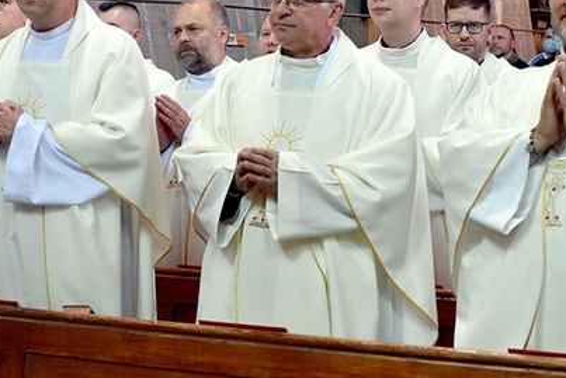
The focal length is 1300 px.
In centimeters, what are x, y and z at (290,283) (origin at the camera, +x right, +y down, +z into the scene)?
(2, 30, 414)

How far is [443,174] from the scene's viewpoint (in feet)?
13.0

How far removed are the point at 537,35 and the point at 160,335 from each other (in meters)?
15.0

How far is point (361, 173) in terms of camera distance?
4068mm

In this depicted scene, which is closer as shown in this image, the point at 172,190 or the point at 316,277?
the point at 316,277

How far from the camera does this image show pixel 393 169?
13.5ft

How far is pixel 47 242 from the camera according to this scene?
14.6ft

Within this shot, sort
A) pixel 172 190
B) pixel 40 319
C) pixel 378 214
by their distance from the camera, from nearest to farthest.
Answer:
pixel 40 319
pixel 378 214
pixel 172 190

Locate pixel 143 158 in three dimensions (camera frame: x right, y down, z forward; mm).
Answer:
(-476, -106, 4444)

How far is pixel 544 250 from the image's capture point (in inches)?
149

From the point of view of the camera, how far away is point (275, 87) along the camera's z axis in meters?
4.36

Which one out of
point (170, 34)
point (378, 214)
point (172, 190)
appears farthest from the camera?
point (170, 34)

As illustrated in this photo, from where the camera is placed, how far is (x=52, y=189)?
4350 millimetres

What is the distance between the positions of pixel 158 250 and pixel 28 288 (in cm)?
50

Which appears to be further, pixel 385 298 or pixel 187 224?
pixel 187 224

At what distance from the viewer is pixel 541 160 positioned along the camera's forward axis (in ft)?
12.5

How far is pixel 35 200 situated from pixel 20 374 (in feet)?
3.49

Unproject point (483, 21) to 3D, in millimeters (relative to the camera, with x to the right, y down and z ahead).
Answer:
(987, -821, 6394)

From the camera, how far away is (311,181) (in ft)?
13.1

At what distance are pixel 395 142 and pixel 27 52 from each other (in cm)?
139

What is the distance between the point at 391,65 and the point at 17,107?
2.01m

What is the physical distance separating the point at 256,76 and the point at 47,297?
1.05 m
